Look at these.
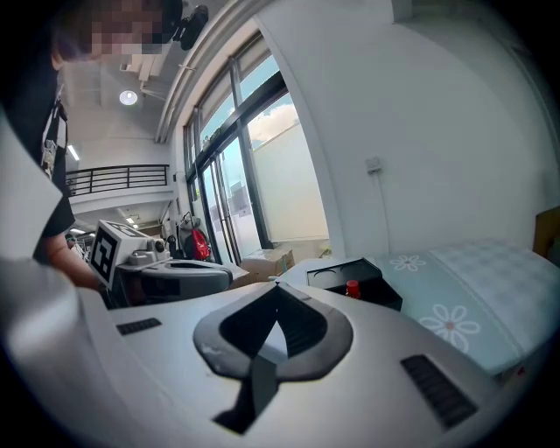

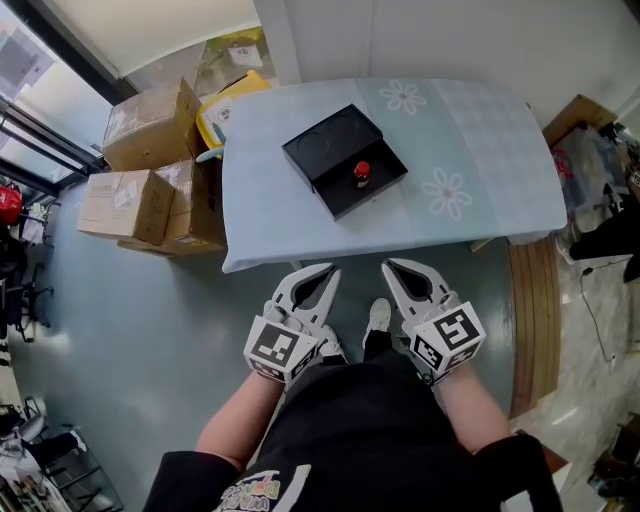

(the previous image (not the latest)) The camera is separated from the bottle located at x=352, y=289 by 10 in.
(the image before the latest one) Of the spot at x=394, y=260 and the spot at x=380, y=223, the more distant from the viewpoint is the spot at x=380, y=223.
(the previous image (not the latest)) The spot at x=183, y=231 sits 91 in from the camera.
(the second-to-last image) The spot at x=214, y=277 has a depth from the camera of 5 in.
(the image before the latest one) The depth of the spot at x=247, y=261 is 50 in.
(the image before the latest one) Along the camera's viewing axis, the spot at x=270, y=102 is 52 in out.
